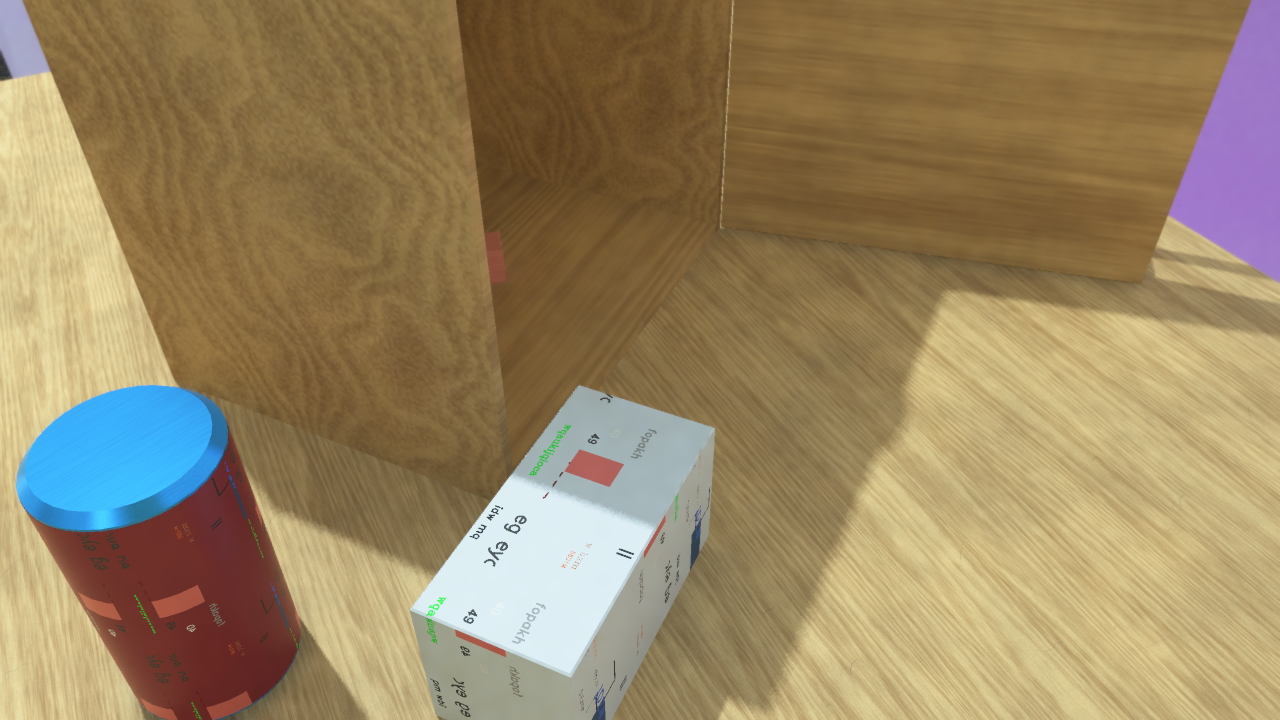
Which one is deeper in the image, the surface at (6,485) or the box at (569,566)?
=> the surface at (6,485)
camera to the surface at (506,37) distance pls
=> 63.3 cm
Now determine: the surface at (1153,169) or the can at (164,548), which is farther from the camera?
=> the surface at (1153,169)
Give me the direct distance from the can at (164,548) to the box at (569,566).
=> 13.3 cm
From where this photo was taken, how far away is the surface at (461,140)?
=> 35.8 cm
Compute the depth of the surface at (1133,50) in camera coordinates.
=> 52.4 cm
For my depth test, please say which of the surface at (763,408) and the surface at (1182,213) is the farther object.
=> the surface at (1182,213)
